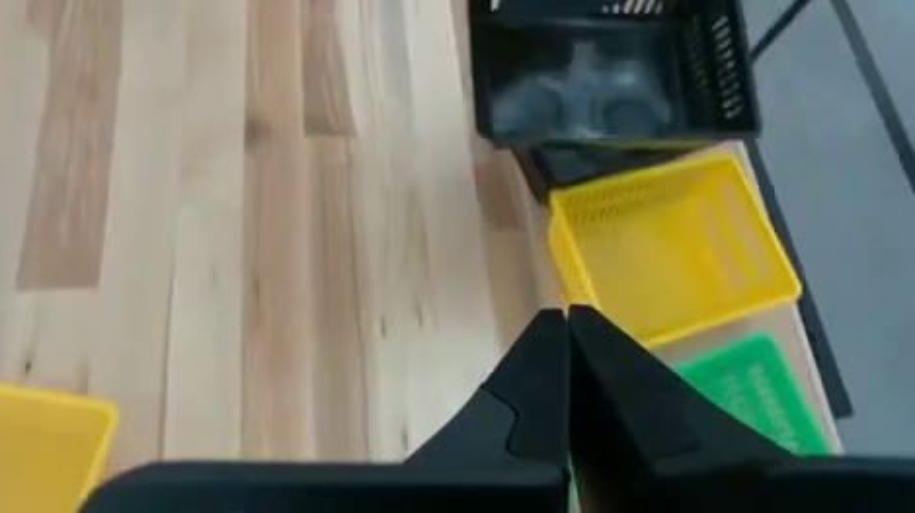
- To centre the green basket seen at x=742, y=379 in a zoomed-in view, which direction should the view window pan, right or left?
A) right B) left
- A) right
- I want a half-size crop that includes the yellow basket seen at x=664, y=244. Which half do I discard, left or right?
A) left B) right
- A) left
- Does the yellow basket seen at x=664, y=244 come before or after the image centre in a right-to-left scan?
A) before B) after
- A) before
